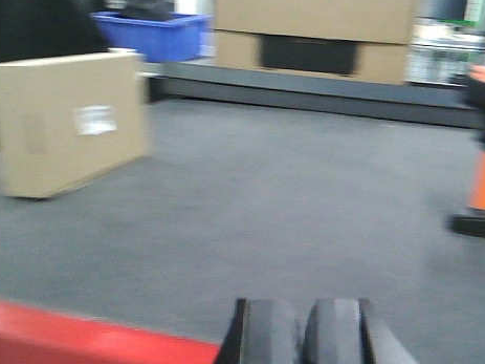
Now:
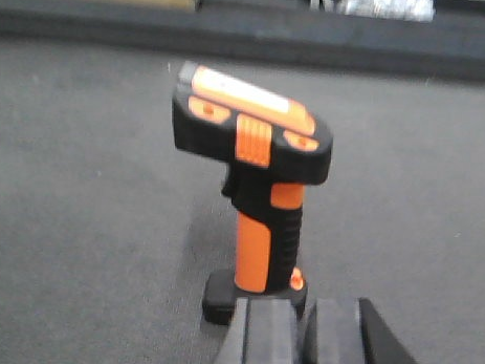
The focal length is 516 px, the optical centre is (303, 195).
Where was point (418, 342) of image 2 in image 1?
[392, 253]
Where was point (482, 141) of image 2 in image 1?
[447, 158]
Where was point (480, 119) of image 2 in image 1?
[446, 147]
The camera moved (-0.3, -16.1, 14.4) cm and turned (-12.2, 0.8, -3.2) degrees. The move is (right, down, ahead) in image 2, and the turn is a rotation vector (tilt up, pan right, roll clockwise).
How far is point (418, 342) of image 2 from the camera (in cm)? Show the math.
In image 1: (392, 253)
Lens distortion: small
Corrected for the turn = (392, 253) rotated by (12.2, -0.8, 3.2) degrees = (384, 147)
Disparity in y = 147 - 342 = -195 px
Pixels from centre = 147 - 195 = -48 px
Depth = (focal length * move down - pixels from centre * move ahead) / disparity = (516 * (-16.1) - (-48) * 14.4) / (-195) = (-8307.6 - (-691.2)) / (-195) = -7616.4 / (-195) = 39.1 cm
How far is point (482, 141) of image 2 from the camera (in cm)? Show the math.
In image 1: (447, 158)
Lens distortion: small
Corrected for the turn = (447, 158) rotated by (12.2, -0.8, 3.2) degrees = (450, 53)
Disparity in y = 53 - 141 = -88 px
Pixels from centre = 53 - 195 = -142 px
Depth = (focal length * move down - pixels from centre * move ahead) / disparity = (516 * (-16.1) - (-142) * 14.4) / (-88) = (-8307.6 - (-2044.8)) / (-88) = -6262.8 / (-88) = 71.2 cm
